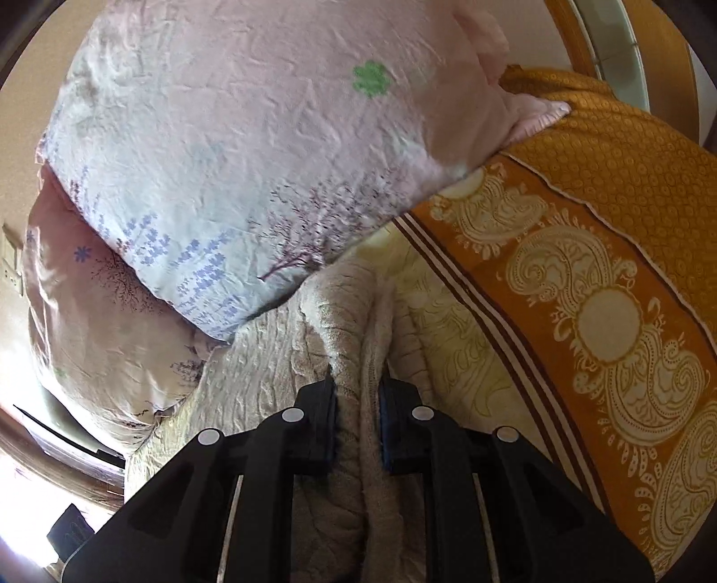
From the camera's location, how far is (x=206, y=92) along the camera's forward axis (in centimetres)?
11.3

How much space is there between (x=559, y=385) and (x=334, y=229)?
178 mm

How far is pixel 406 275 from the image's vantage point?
197 millimetres

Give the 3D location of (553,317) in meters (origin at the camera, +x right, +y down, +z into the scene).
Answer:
(0.101, 0.014, 0.116)

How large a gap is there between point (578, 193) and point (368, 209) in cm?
15.4

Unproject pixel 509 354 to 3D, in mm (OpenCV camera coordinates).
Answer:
(77, 32, 122)

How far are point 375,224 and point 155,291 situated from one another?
0.789 ft

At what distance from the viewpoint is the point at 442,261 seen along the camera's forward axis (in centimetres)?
18.0

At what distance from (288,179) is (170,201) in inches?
3.58

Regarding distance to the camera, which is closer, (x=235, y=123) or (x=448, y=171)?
(x=235, y=123)

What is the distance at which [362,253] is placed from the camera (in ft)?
0.734

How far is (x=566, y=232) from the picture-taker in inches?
5.11

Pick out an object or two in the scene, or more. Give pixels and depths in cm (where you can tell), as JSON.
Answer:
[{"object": "bedspread", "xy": [605, 292]}, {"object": "sweater", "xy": [344, 323], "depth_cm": 13.1}]

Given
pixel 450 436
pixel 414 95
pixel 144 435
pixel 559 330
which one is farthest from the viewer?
pixel 144 435

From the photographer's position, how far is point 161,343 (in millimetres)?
277

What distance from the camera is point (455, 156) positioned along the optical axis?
17.9cm

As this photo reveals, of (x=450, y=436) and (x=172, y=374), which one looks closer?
(x=450, y=436)

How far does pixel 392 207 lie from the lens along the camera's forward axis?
0.200 meters
